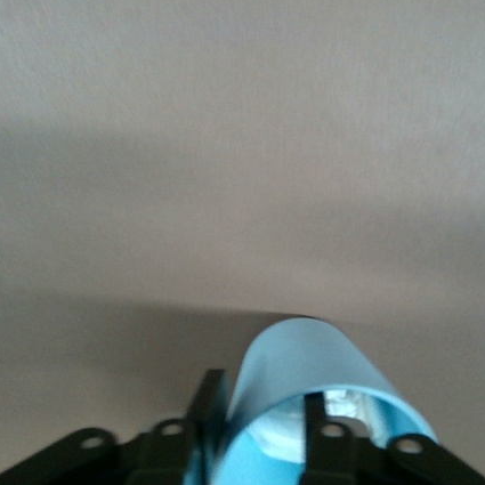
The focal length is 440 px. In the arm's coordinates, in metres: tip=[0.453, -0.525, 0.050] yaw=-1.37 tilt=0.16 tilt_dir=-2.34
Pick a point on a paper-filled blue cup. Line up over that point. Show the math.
Paper-filled blue cup: at (299, 357)
Spot straight below the gripper: (260, 349)
Gap right in the picture ≈ 0.015 m
Gap up in the picture ≈ 0.022 m
Picture right, in the arm's axes = (cos(yaw), sin(yaw)) = (cos(-1.37), sin(-1.37)) = (0.199, -0.980)
Picture up, in the arm's axes = (-sin(yaw), cos(yaw)) = (0.980, 0.199)
Move = gap right × picture right + gap up × picture up = 0.015 × (0.199, -0.980) + 0.022 × (0.980, 0.199) = (0.025, -0.010) m
Target = tip + move = (0.453, -0.525) + (0.025, -0.010) = (0.478, -0.535) m
Distance to move = √(0.025² + (-0.010)²) = 0.027 m
Lined up already (within 0.02 m)? 0.027 ≥ 0.02, so no
